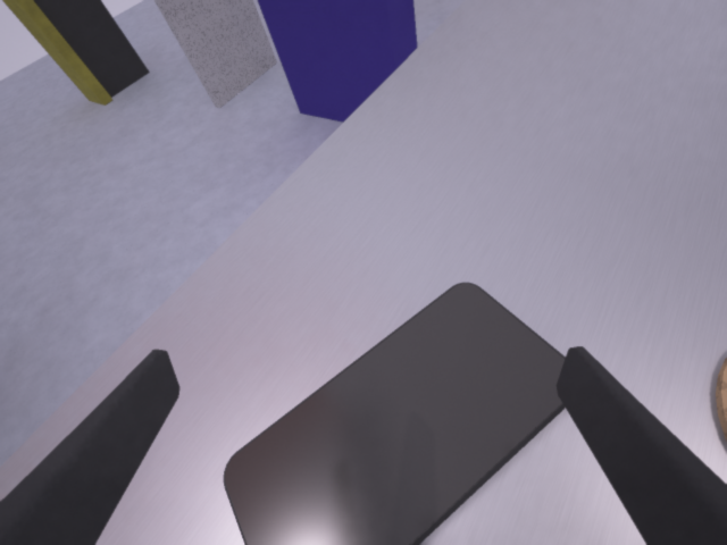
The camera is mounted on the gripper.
What distance is the phone at (400, 430) from the camera at?
a) 9.7 cm
b) 15.4 cm

b) 15.4 cm

Of the two, pixel (610, 257) and pixel (367, 108), which one is farther back?
a) pixel (367, 108)
b) pixel (610, 257)

a) pixel (367, 108)

Which is closest to the camera between pixel (202, 334) and pixel (33, 309)?
a) pixel (33, 309)
b) pixel (202, 334)

b) pixel (202, 334)

is pixel (548, 236) more distant from the lens than pixel (391, 211)
a) Yes
b) No

b) No

What depth would a depth sensor at the camera report for pixel (546, 160)?
a) 24.0 cm
b) 42.4 cm

a) 24.0 cm

